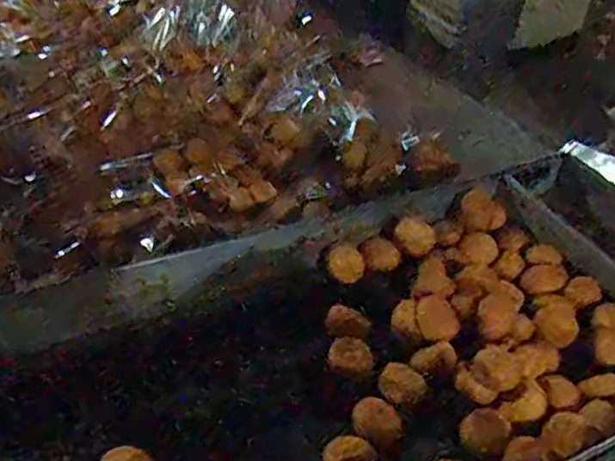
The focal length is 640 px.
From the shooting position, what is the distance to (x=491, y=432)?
1.914 ft

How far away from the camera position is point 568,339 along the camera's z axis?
0.72 m

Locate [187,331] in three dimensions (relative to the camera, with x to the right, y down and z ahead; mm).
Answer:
(-123, 104, 653)

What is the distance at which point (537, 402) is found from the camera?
1.997 feet

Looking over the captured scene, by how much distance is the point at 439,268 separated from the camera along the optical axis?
29.55 inches

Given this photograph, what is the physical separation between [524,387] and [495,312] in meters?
0.10

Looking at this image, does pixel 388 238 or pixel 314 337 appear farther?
pixel 388 238

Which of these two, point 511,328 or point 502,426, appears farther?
point 511,328

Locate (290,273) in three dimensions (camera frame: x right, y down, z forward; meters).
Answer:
(-0.019, 0.048, 0.719)

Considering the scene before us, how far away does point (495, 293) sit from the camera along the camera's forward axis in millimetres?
705

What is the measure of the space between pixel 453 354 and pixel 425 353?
0.03 metres

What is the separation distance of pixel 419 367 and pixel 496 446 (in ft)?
0.34

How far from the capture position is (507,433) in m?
0.58

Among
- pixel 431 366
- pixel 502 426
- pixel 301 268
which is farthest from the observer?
pixel 301 268

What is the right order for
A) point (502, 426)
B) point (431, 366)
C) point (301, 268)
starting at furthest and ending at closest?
point (301, 268)
point (431, 366)
point (502, 426)

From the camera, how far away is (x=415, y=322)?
68.6 cm

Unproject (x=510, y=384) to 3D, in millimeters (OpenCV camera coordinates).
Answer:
(198, 150, 621)

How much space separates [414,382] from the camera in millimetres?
626

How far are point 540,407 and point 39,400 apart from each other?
465 millimetres

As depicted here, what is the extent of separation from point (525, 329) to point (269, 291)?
0.912 feet

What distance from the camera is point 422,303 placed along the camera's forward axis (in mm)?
686

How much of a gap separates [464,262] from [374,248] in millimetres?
109
